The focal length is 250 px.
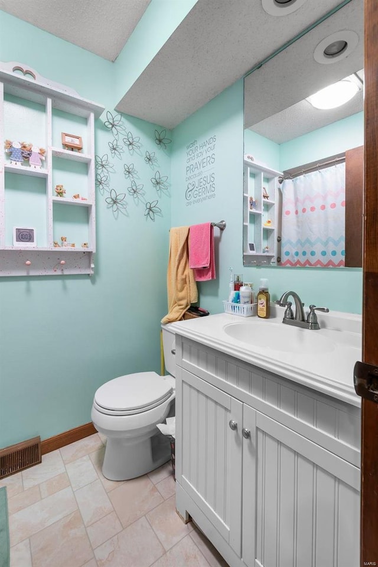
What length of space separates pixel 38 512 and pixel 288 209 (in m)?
1.87

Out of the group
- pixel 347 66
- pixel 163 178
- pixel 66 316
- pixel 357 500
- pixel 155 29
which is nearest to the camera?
pixel 357 500

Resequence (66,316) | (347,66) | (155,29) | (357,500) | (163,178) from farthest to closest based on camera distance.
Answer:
(163,178)
(66,316)
(155,29)
(347,66)
(357,500)

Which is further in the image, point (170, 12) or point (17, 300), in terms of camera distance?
point (17, 300)

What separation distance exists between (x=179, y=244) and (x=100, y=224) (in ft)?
1.81

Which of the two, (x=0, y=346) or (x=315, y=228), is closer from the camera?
(x=315, y=228)

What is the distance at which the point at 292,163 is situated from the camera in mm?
1190

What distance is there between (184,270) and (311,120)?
3.44 feet

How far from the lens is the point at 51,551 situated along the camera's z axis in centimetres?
103

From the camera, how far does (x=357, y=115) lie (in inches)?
38.1

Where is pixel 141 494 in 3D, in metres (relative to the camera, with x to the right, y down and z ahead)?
(-0.24, 1.09, 1.30)

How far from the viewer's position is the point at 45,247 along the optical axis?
1459 millimetres

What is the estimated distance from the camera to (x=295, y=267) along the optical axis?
47.5 inches

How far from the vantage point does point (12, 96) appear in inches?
54.6

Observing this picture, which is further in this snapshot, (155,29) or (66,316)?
(66,316)

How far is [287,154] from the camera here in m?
1.21

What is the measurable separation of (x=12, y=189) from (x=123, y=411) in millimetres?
1336

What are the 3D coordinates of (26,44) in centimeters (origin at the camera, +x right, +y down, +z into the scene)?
(-90, -134, 141)

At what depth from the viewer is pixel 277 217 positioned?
1.27 m

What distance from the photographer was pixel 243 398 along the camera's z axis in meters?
0.83

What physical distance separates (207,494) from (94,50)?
248cm

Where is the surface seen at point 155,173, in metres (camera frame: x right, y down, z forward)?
(-0.26, -0.84, 1.92)

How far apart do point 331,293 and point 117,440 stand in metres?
1.32
